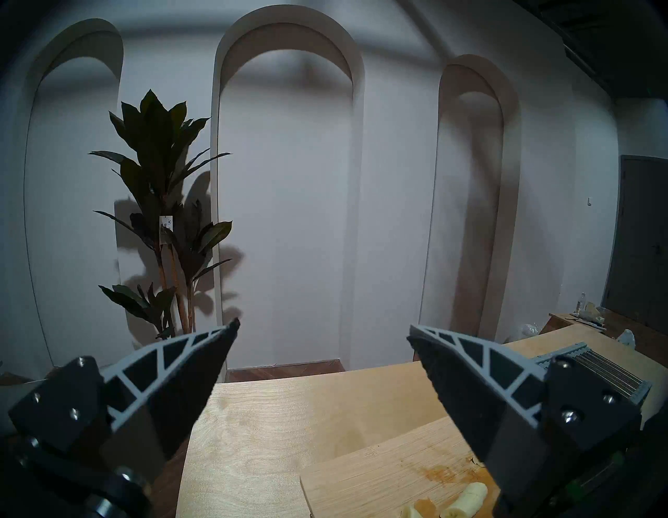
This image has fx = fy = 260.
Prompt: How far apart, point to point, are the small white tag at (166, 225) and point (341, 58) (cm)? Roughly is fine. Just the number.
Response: 140

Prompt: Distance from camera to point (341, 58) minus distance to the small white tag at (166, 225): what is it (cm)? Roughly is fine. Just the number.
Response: 37

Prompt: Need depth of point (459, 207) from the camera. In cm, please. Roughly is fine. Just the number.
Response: 188

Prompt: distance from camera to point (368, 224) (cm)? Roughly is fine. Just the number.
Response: 150

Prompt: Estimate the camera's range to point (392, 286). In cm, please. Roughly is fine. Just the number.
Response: 162

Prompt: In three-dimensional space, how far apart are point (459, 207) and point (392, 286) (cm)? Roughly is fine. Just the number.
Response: 86

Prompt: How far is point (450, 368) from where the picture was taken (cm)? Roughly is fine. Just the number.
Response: 8

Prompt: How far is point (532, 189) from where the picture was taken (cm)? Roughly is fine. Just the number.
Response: 180

